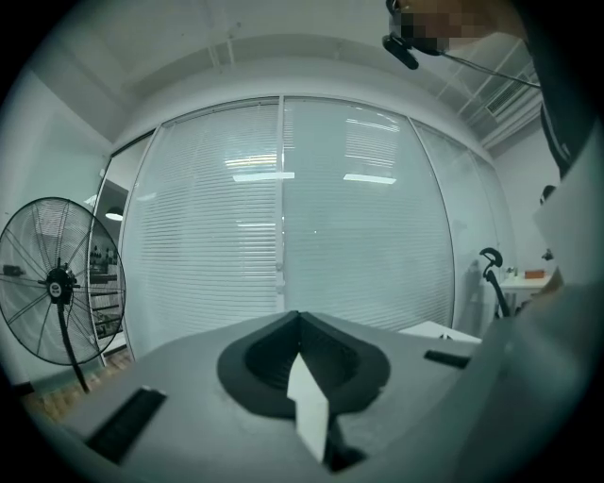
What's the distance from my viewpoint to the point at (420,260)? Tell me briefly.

From where the picture was taken, the point at (420,260) is about 65.0 centimetres away.

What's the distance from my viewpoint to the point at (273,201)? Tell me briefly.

From where the picture was taken, the point at (273,201) is about 63.9 centimetres away.

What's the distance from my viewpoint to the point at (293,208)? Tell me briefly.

From where the picture was taken, the point at (293,208) is about 64.1 centimetres away.

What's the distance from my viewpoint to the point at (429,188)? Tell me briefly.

From where the picture was taken, the point at (429,188) is about 74.0 centimetres away.

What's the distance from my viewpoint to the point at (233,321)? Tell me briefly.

From where the picture was taken, the point at (233,321) is about 53.7 centimetres away.

